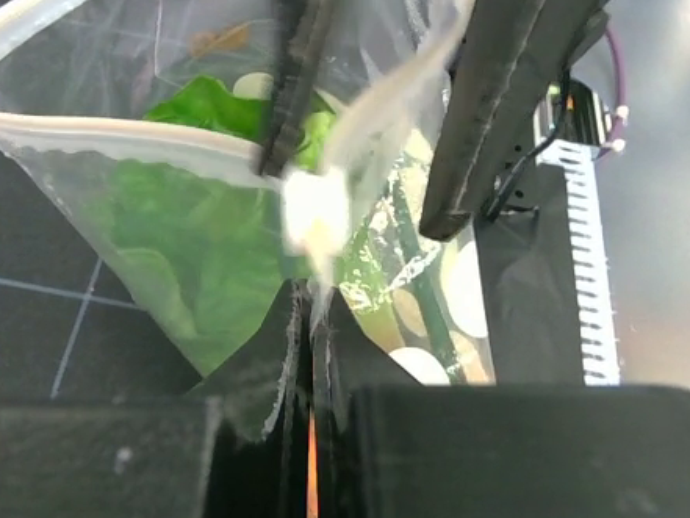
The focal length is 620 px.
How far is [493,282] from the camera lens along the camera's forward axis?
396mm

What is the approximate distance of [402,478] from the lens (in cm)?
3.2

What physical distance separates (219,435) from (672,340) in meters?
0.424

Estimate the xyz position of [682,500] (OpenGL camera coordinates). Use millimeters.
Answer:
(17, -12, -32)

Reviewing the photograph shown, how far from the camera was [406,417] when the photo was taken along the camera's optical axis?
0.113 ft

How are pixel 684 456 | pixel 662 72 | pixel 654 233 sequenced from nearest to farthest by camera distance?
pixel 684 456 < pixel 654 233 < pixel 662 72

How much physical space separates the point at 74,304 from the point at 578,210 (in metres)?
0.335

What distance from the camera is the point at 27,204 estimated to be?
365mm

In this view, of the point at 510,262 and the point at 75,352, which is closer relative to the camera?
the point at 75,352

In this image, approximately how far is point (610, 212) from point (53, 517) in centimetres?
45.9

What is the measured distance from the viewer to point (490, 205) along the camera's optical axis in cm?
41.8

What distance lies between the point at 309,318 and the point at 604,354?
0.321 metres

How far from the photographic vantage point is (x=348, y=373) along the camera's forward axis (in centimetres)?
8.9

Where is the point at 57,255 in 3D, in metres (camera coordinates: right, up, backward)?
(-0.169, 0.002, -0.354)

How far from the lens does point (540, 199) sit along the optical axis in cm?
43.2

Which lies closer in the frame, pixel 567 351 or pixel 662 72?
pixel 567 351

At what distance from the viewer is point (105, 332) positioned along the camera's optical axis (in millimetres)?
340

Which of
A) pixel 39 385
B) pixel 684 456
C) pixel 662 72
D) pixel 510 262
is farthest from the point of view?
pixel 662 72

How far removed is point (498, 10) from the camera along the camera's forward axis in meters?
0.091

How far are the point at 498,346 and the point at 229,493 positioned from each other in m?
0.353

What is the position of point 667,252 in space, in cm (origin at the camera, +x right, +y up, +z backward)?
(22.4, 0.5, -43.2)
